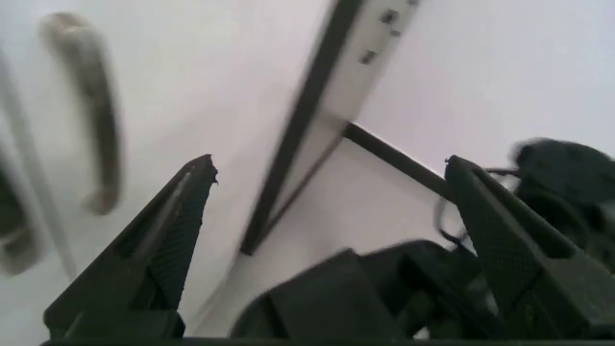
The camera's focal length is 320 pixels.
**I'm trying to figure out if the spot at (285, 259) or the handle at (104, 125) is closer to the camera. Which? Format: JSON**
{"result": "handle at (104, 125)"}

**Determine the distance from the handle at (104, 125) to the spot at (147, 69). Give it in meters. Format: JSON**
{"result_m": 0.044}

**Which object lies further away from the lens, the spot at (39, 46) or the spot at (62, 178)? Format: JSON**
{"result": "spot at (62, 178)"}

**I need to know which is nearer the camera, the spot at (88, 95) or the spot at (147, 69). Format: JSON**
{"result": "spot at (88, 95)"}

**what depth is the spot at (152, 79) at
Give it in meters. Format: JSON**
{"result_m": 0.195}

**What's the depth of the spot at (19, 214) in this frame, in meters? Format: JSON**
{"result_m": 0.144}

